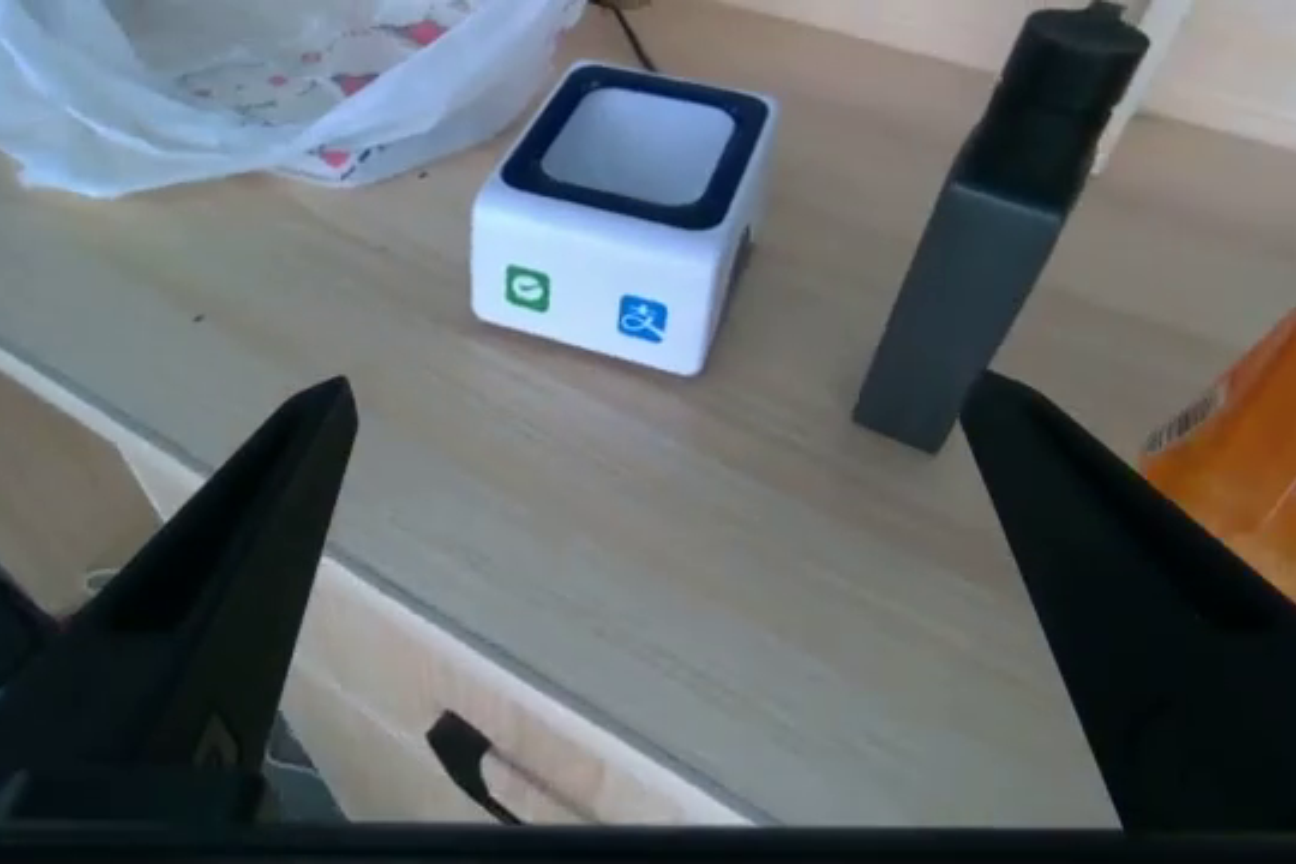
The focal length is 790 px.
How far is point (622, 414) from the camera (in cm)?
29.3
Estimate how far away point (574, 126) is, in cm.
30.9
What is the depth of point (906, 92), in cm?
47.6
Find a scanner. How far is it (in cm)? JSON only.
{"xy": [622, 222], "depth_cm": 27.0}
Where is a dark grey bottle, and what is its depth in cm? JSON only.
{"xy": [994, 241], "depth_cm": 21.5}
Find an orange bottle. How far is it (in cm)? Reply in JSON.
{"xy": [1294, 457], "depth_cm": 19.6}
